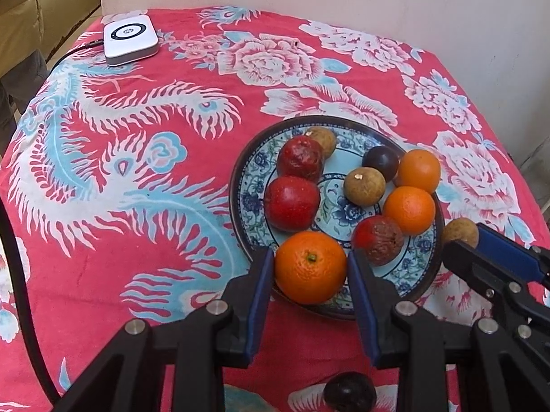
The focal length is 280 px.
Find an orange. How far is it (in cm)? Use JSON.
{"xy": [311, 267], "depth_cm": 11.2}
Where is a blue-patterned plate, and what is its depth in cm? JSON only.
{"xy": [248, 187], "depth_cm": 16.5}
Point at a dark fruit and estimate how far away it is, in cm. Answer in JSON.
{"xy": [349, 394], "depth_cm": 10.2}
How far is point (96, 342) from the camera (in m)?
0.10
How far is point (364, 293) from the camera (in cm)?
8.7
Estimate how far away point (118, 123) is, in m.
0.17
